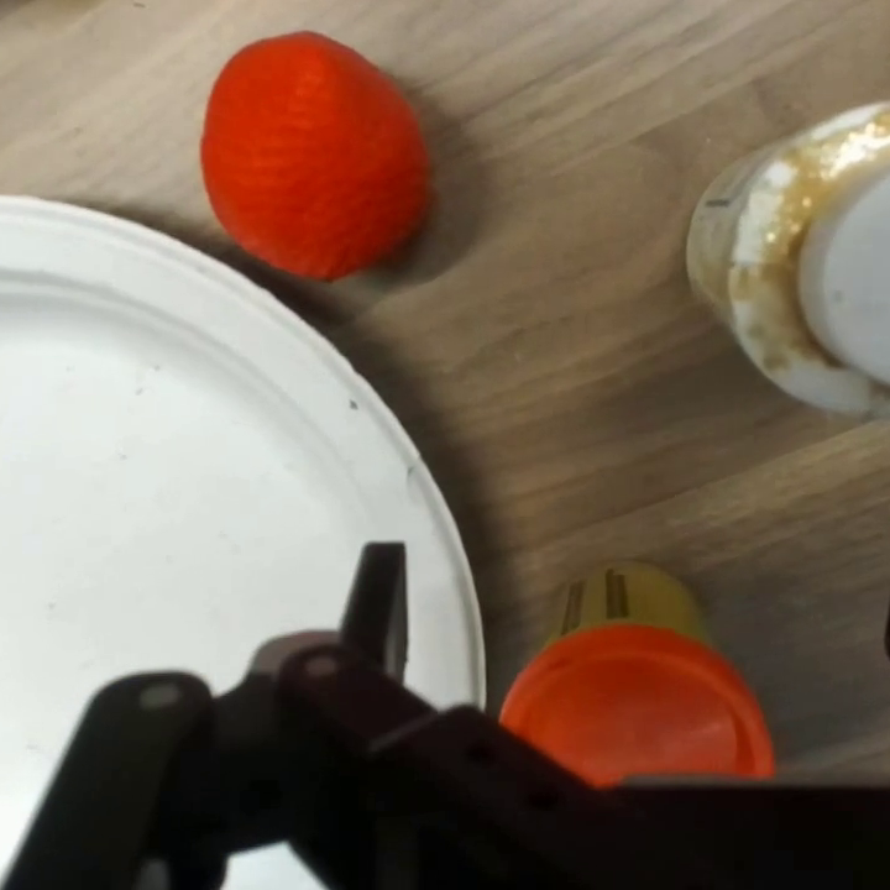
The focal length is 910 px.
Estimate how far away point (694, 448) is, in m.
0.206
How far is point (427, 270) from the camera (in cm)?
20.4
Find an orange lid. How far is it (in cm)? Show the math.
Location: (639, 711)
Edges: (503, 711), (753, 696)
Apparent size = √((753 - 503)² + (711 - 696)²) = 250 px
True size ≈ 4.5 cm
Distance from the camera = focal length · true size / apparent size = 910 · 4.5 / 250 = 16.4 cm
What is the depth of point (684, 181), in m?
0.191
